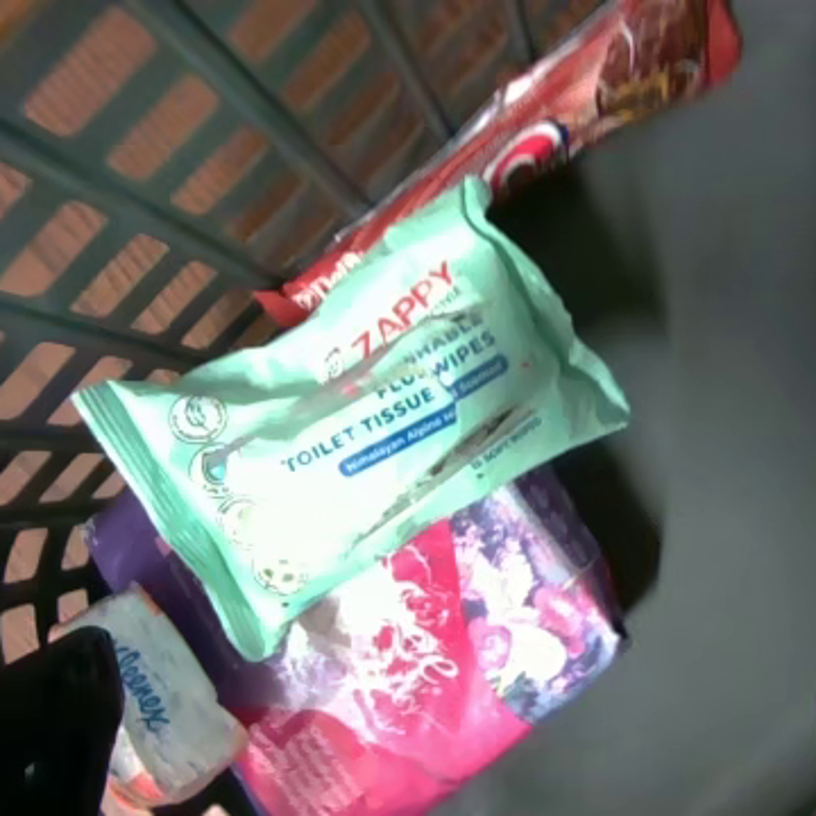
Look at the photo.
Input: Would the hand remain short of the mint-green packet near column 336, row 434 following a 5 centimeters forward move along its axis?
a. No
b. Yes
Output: b
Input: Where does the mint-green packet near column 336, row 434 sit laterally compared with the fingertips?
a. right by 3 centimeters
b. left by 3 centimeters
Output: b
